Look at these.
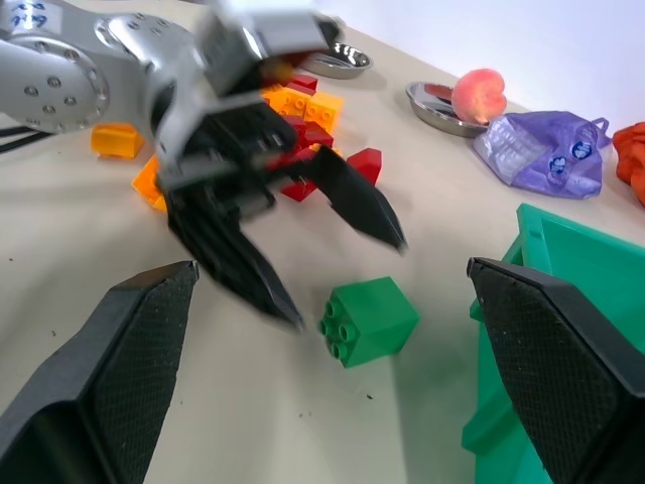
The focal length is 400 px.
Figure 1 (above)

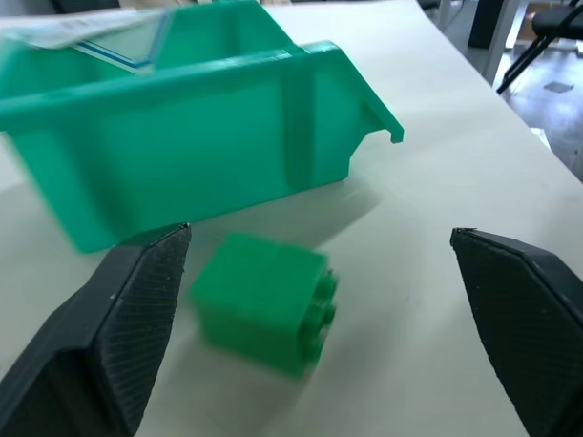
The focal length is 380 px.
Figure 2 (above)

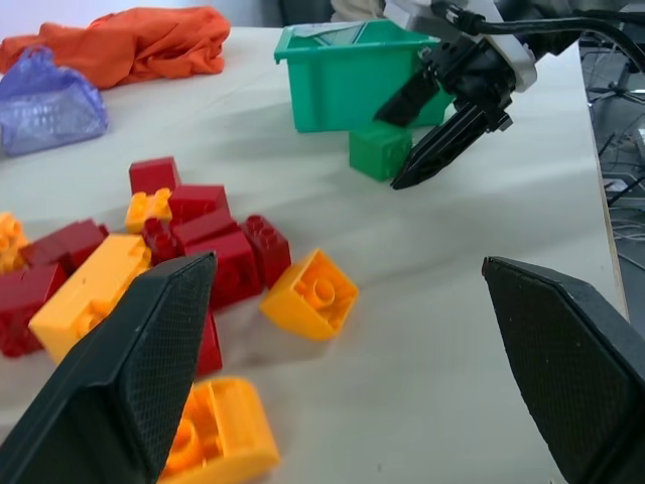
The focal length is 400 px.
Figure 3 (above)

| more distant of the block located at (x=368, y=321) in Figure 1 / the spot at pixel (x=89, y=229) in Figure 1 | The spot at pixel (x=89, y=229) in Figure 1 |
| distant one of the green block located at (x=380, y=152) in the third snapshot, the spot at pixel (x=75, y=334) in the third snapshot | The green block located at (x=380, y=152) in the third snapshot |
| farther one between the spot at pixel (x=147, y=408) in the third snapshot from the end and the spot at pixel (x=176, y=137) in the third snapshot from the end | The spot at pixel (x=176, y=137) in the third snapshot from the end |
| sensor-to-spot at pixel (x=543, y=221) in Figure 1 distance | 0.222m |
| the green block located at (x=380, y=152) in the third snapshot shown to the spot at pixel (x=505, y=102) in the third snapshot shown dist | 0.093m |
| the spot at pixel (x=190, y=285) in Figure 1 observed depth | 0.103m |
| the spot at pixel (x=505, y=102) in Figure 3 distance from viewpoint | 0.273m |
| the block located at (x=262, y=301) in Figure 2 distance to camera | 0.129m |
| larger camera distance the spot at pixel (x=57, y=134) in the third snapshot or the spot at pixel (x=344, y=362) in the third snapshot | The spot at pixel (x=57, y=134) in the third snapshot |
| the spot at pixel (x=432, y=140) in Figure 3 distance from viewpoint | 0.292m |
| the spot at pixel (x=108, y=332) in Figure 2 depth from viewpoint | 0.058m |
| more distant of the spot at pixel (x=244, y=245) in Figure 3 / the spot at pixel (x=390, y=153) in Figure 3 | The spot at pixel (x=390, y=153) in Figure 3 |
